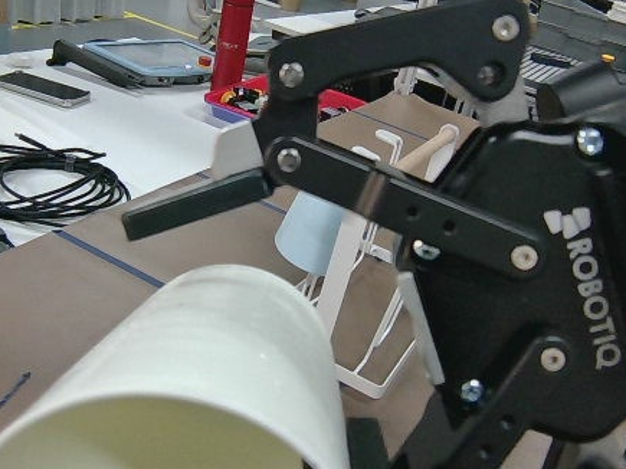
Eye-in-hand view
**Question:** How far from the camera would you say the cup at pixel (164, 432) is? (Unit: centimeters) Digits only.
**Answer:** 18.2

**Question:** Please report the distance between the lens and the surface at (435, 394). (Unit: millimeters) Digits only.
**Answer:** 189

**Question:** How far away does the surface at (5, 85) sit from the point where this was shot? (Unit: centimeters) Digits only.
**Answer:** 119.6

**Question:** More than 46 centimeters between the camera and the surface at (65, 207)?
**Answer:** Yes

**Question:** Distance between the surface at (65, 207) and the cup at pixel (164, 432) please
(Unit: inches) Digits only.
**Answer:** 29.1

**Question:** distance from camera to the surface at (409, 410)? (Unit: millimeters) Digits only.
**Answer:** 573

